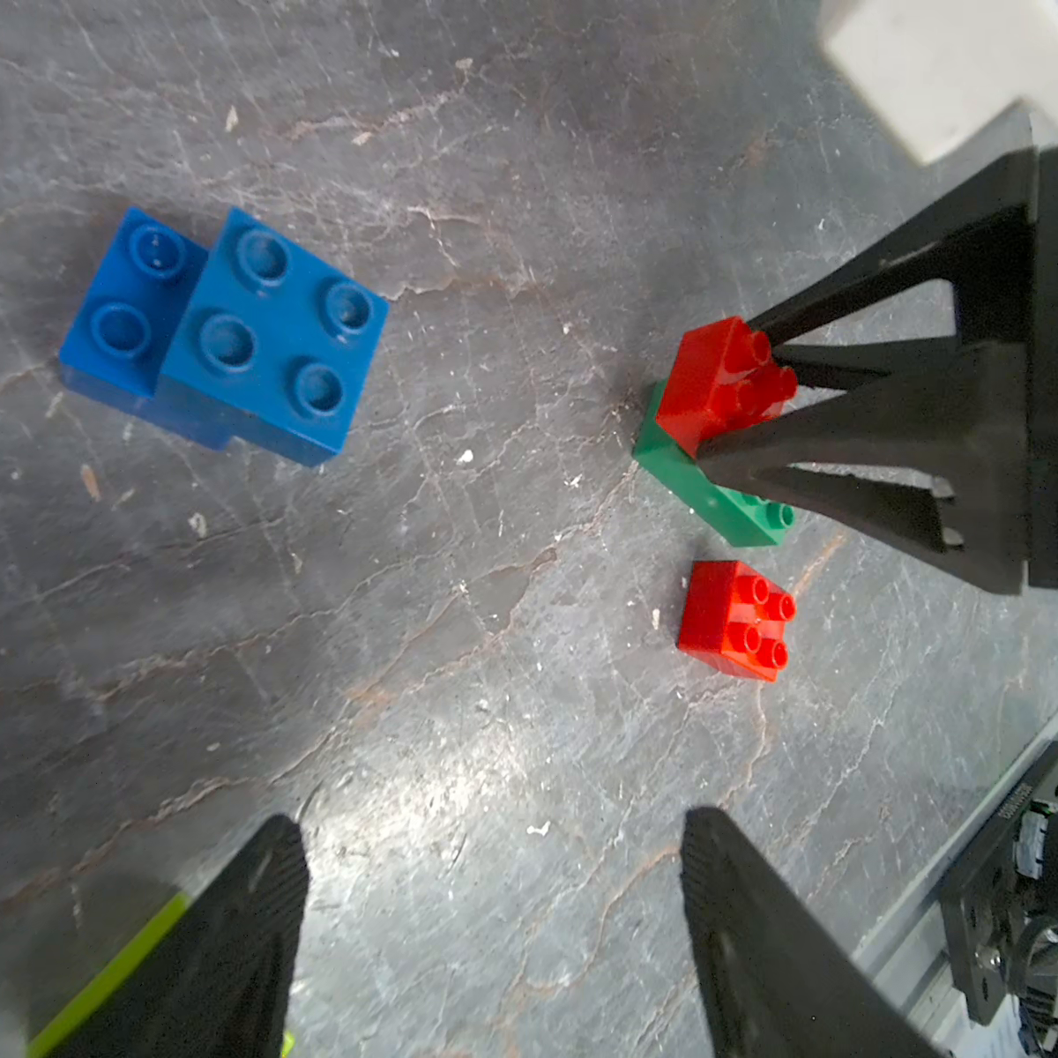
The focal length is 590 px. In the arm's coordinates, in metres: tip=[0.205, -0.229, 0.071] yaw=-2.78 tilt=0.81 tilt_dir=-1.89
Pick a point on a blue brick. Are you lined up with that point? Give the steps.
Blue brick: at (274, 343)
Spot straight below the gripper: (352, 765)
Error right in the image: about -0.032 m
Error up in the image: about 0.080 m
Image right, in the arm's axes = (cos(yaw), sin(yaw)) = (cos(-2.78), sin(-2.78)) = (-0.935, -0.354)
Image up, in the arm's axes = (-sin(yaw), cos(yaw)) = (0.354, -0.935)
Move = error right * image right + error up * image up = -0.032 * (-0.935, -0.354) + 0.080 * (0.354, -0.935) = (0.058, -0.063) m
Target = tip + move = (0.205, -0.229) + (0.058, -0.063) = (0.263, -0.292) m
Length of the move = sqrt(0.058^2 + (-0.063)^2) = 0.086 m
Lined up (within 0.02 m)? 0.086 >= 0.02, so no
